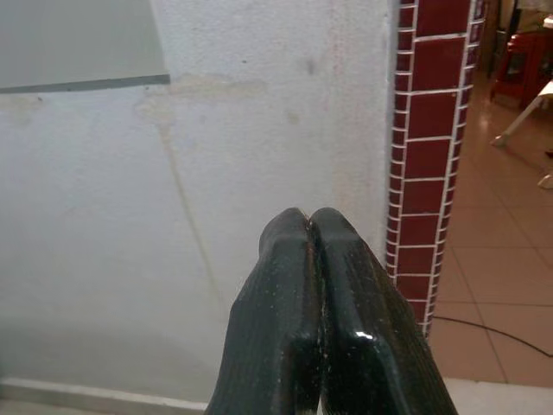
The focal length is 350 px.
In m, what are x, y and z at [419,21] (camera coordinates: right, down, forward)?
(0.128, -0.161, 0.305)

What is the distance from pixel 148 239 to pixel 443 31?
51.5 centimetres

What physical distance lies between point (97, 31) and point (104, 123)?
0.395 ft

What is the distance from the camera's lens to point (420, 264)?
45.0 centimetres

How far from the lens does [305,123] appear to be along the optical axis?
42.7 cm

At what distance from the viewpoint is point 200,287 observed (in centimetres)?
64.0

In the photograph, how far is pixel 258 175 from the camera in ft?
1.58

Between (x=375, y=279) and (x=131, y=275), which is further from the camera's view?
(x=131, y=275)

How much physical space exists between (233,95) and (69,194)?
349 mm

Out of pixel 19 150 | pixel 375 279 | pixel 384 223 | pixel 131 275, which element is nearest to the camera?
pixel 375 279

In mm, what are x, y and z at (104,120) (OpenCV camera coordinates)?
(-237, -116, 484)

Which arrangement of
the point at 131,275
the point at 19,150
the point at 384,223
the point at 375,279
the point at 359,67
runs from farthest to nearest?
the point at 131,275, the point at 19,150, the point at 384,223, the point at 359,67, the point at 375,279

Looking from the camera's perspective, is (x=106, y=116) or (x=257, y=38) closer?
(x=257, y=38)

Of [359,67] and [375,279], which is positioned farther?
[359,67]

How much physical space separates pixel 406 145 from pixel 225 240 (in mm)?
318

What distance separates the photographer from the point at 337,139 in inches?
16.90

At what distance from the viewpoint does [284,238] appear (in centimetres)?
7.6

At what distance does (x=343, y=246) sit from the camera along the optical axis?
7.4cm

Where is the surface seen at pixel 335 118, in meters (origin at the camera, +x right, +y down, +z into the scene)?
(0.073, -0.102, 0.416)

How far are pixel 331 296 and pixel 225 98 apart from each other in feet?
1.31

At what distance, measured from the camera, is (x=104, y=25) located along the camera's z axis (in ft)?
1.34

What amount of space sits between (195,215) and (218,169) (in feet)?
0.32

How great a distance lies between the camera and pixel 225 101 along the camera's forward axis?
433 millimetres
